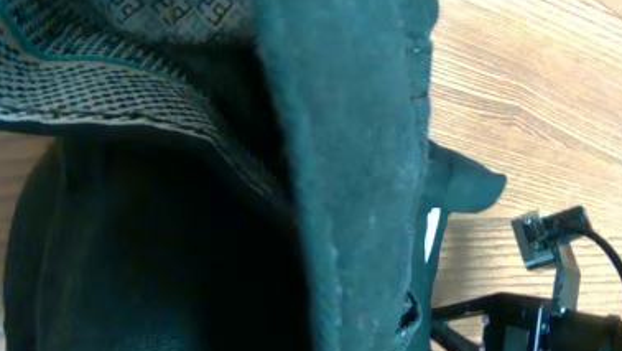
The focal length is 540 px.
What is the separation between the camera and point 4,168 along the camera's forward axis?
283 mm

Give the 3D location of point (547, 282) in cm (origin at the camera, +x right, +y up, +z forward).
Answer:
(23.9, -10.8, 53.0)

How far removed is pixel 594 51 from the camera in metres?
0.601

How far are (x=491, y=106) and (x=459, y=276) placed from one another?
6.32 inches

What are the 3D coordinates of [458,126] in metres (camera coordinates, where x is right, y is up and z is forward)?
(0.130, 0.043, 0.473)

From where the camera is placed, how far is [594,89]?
0.598 m

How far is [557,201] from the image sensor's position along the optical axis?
21.56 inches

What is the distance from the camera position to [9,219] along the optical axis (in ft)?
0.926

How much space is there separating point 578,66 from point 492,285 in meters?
0.268

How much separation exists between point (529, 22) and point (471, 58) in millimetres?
100

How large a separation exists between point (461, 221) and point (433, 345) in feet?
0.360

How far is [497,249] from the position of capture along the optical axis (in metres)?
0.494

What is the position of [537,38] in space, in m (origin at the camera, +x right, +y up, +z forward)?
(0.228, 0.137, 0.543)

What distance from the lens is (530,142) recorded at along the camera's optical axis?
20.79 inches

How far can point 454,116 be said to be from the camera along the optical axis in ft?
1.549

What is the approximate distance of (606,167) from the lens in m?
0.604
